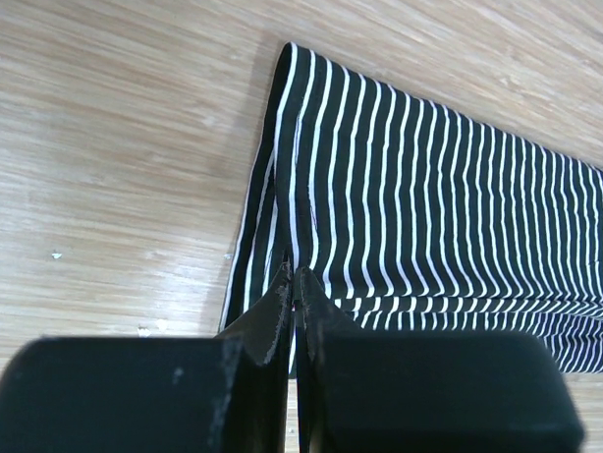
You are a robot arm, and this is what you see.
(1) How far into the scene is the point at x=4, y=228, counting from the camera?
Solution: It's about 17.3 centimeters away.
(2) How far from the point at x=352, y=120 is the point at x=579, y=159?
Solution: Straight line: 19.0 centimeters.
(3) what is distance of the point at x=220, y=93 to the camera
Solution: 18.8 centimeters.
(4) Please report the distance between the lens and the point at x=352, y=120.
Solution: I'd estimate 21.2 centimeters.
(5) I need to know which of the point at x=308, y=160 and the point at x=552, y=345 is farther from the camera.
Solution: The point at x=552, y=345 is farther.
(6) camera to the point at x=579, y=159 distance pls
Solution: It's roughly 27.9 centimeters from the lens.
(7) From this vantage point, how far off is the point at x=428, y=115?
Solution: 22.7 centimeters from the camera.
